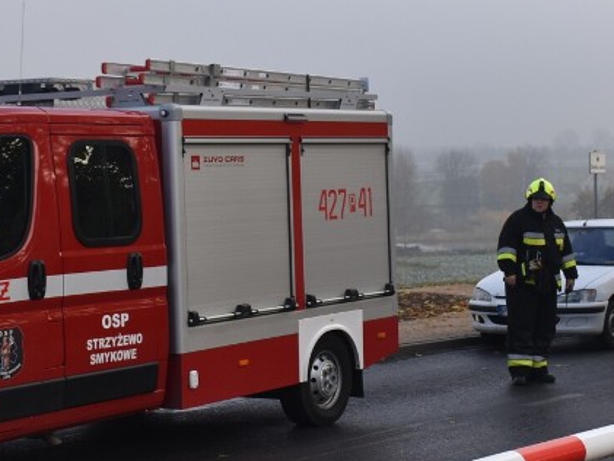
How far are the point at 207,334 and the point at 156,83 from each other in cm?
175

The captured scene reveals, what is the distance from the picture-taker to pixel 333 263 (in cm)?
1110

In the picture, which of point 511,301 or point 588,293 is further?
point 588,293

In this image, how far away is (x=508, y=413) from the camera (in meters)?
11.7

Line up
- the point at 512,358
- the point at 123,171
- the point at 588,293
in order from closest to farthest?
the point at 123,171
the point at 512,358
the point at 588,293

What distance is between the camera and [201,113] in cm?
983

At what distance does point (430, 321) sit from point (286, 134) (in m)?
9.56

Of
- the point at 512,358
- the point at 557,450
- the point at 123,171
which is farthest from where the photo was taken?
the point at 512,358

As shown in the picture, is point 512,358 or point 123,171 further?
point 512,358

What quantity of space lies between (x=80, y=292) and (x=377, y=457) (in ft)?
7.71

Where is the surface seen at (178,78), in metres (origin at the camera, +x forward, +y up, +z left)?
(10.09, 1.07, 0.90)

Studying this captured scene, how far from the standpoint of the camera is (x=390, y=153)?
11886 mm

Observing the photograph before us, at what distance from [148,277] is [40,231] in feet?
3.04

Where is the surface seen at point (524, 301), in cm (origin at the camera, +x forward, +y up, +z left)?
(1357, -67, -205)

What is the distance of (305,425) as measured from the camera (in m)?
11.1

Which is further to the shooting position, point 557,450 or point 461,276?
point 461,276

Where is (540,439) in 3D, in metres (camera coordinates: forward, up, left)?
(10.24, -1.48, -1.66)

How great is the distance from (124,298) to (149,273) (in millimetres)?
264

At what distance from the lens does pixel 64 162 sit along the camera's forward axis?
29.5 ft

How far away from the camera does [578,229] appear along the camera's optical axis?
1766 cm

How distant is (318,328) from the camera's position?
10.9 m

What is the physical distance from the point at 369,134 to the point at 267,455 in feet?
9.58

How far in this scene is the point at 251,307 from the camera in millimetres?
10220
